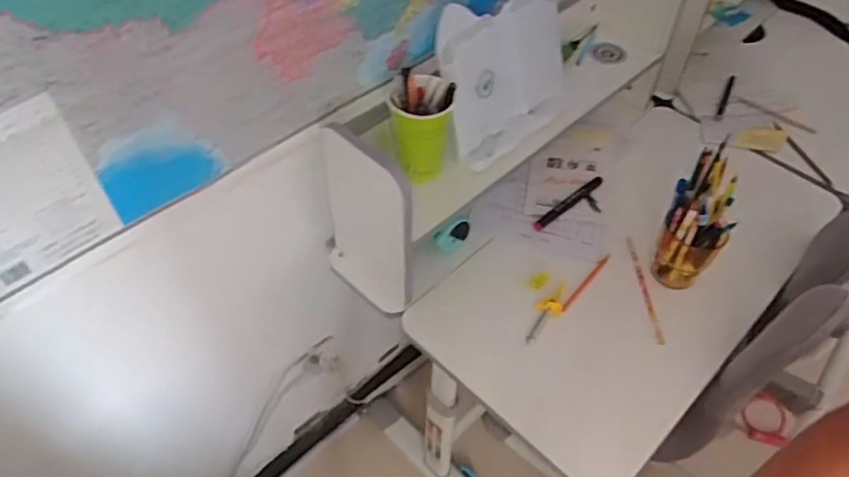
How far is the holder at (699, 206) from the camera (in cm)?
84.3
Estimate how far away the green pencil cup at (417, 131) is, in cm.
81.2
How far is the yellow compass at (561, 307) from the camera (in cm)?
88.6
